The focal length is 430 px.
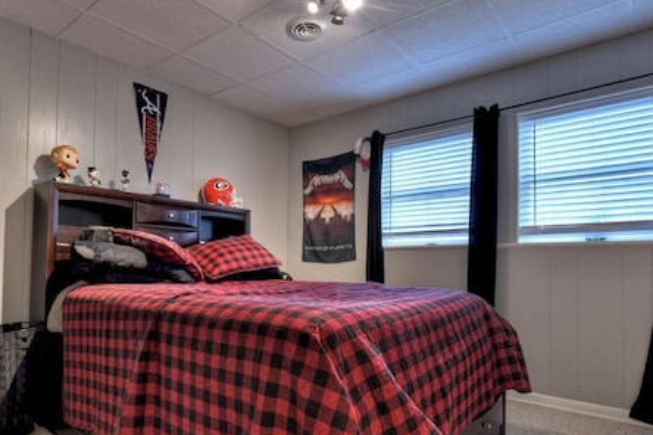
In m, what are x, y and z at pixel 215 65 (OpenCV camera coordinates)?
(-0.82, -1.10, 3.10)

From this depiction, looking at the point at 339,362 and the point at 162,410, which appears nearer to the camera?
the point at 339,362

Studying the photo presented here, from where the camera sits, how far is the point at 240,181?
13.0ft

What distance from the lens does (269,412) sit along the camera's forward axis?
1.05m

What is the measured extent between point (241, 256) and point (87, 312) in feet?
3.75

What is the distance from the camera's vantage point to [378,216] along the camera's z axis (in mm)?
3709

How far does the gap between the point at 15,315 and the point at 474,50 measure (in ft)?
11.0

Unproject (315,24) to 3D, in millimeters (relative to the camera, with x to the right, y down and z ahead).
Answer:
(-75, -1147, 2587)

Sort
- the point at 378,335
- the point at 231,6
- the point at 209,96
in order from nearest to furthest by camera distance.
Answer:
the point at 378,335 → the point at 231,6 → the point at 209,96

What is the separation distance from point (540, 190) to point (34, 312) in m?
3.33

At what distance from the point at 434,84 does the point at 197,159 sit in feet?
6.66

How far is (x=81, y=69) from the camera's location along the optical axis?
2.81 m

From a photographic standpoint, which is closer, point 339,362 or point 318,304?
point 339,362

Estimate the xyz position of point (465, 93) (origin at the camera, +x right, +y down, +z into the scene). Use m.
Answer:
(1.07, -0.96, 3.45)

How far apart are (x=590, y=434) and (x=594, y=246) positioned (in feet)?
3.68

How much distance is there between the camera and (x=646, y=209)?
270 cm

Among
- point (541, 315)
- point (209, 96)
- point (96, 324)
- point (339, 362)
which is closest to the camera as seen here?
point (339, 362)

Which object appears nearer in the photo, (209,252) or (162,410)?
(162,410)

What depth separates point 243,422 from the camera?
1117 mm

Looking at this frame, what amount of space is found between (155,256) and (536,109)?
8.96 feet

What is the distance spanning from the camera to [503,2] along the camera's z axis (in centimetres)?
245

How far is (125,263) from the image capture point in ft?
7.32

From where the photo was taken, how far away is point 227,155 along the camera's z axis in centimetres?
383
